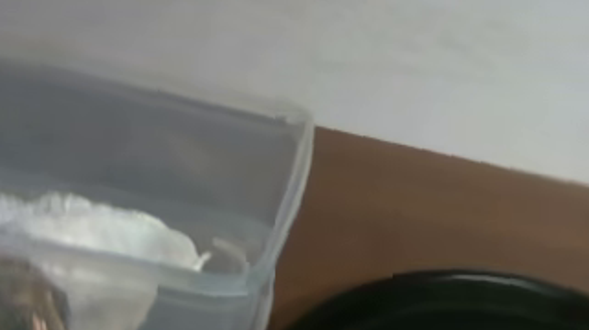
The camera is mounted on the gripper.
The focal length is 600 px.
estimated depth of pixel (x=129, y=184): 0.42 m
sensor-to-pixel (x=404, y=90) distance: 0.61 m
true distance pixel (x=314, y=54) to pixel (x=129, y=184): 0.25 m
distant one of pixel (x=479, y=233), pixel (x=112, y=145): pixel (x=479, y=233)
distance camera to pixel (x=314, y=54): 0.60 m
viewer distance to pixel (x=21, y=70): 0.39 m
pixel (x=533, y=314) depth value: 0.39 m
